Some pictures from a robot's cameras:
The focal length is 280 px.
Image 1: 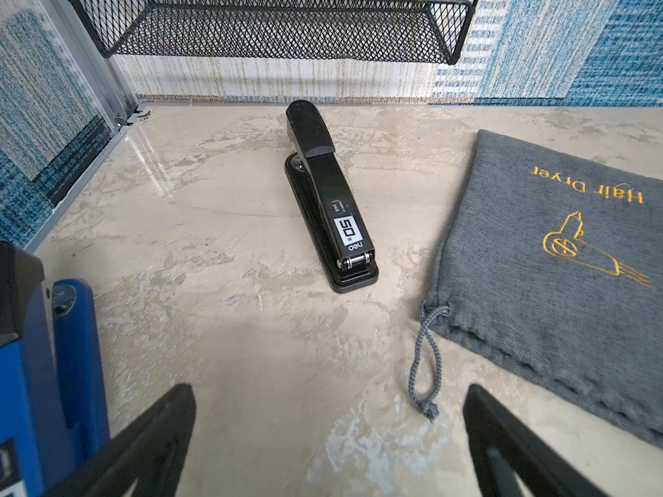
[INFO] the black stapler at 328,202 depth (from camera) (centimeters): 19
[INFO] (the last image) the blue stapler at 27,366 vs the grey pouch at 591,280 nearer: blue stapler
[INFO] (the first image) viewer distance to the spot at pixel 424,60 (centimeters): 25
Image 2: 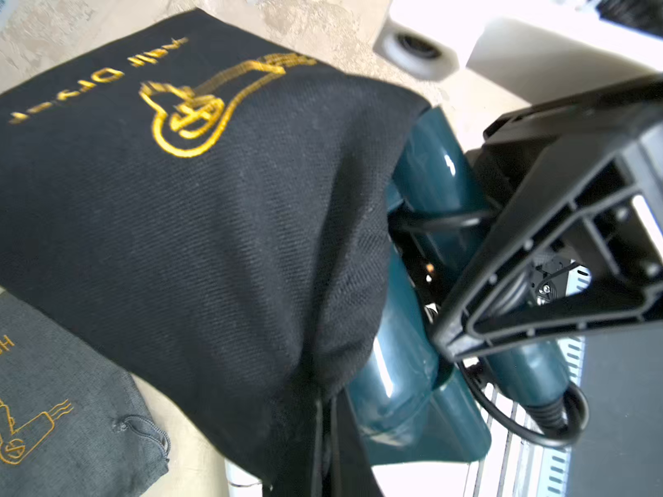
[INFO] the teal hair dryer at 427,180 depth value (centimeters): 10
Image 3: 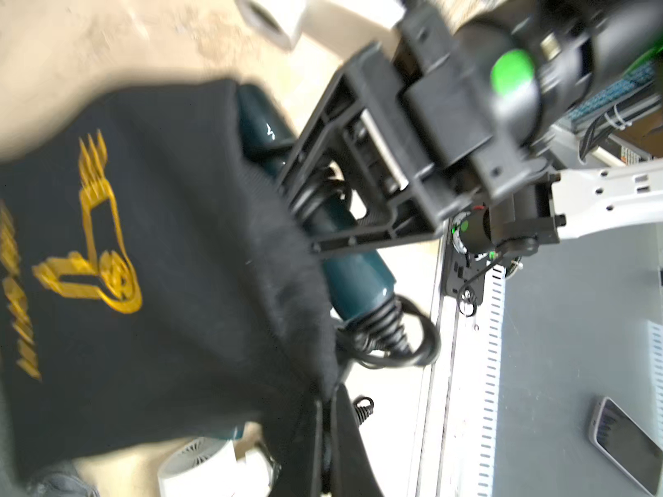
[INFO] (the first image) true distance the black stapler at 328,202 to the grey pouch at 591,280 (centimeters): 20
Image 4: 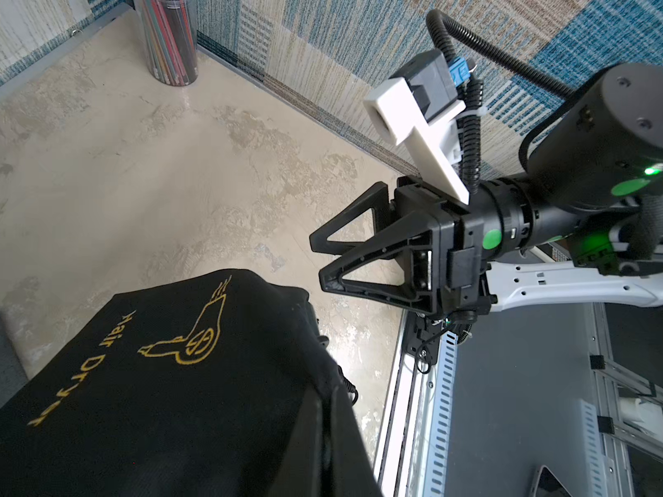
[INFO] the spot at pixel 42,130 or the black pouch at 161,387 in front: black pouch at 161,387
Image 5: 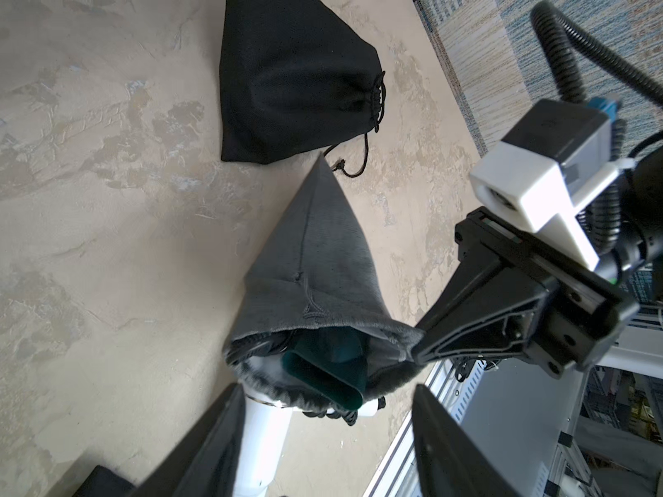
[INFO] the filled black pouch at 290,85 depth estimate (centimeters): 29
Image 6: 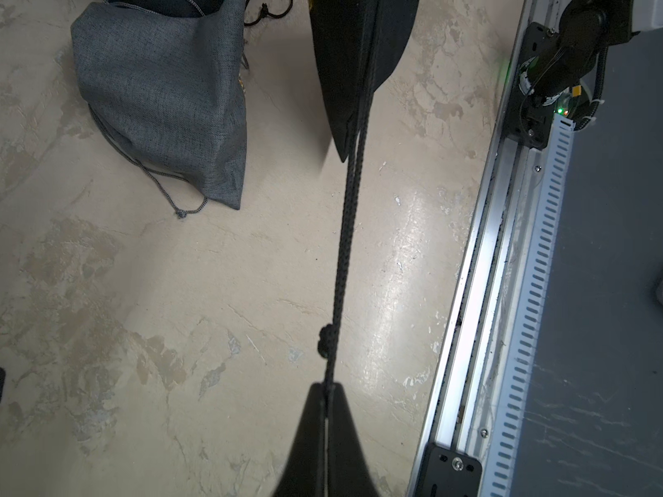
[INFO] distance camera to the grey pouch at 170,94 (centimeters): 27
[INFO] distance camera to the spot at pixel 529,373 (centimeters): 37
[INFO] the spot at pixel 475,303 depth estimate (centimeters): 37
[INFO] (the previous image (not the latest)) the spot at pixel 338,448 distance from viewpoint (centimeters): 39
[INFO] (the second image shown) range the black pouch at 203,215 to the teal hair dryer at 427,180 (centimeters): 8
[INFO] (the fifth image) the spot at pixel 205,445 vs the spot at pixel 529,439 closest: spot at pixel 205,445
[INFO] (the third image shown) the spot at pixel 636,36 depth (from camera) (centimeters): 11
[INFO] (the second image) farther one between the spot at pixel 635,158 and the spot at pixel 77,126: spot at pixel 77,126
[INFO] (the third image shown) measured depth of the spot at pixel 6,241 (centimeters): 22
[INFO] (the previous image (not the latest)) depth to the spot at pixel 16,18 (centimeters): 24
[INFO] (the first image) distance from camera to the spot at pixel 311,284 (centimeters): 20
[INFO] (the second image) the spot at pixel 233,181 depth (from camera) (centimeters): 8
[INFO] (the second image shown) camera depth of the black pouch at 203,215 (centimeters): 8
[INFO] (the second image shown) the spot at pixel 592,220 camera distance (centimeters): 9
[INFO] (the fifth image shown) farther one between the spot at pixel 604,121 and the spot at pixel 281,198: spot at pixel 281,198
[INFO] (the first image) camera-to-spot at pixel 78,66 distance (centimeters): 32
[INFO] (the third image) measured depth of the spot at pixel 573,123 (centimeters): 57
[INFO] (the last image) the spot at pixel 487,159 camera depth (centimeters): 40
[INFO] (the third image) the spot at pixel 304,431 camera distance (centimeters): 7
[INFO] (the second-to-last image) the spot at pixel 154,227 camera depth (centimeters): 28
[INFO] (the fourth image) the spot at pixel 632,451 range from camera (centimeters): 61
